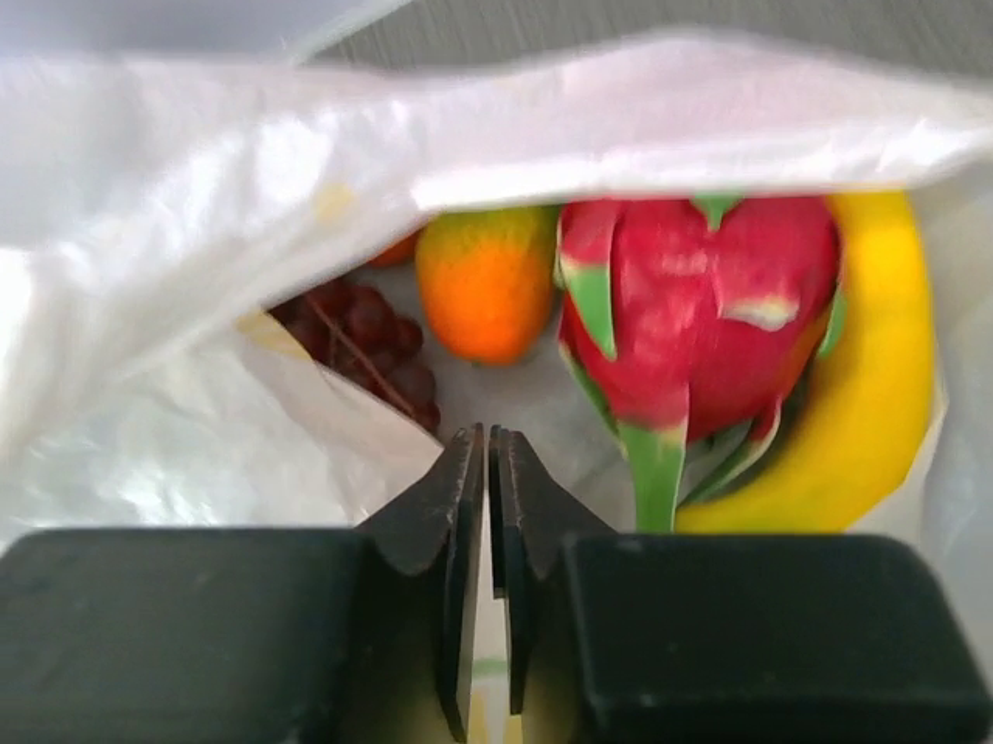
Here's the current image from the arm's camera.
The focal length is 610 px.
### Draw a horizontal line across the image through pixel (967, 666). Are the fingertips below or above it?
The fingertips appear above pixel (967, 666) in the image.

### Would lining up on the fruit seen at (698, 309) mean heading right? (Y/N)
Y.

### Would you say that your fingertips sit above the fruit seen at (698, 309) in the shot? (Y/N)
N.

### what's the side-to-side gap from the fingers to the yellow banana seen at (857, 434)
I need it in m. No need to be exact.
Relative to the jaws, the side-to-side position of the yellow banana seen at (857, 434) is 0.12 m to the right.

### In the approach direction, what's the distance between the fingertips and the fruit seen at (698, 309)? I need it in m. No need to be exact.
Measured along the approach axis, the fingertips are short of the fruit seen at (698, 309) by 0.05 m.

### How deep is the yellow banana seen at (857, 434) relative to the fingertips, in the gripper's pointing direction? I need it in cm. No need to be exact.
Along the gripper's pointing direction, the yellow banana seen at (857, 434) lies ahead of the fingertips by 3 cm.

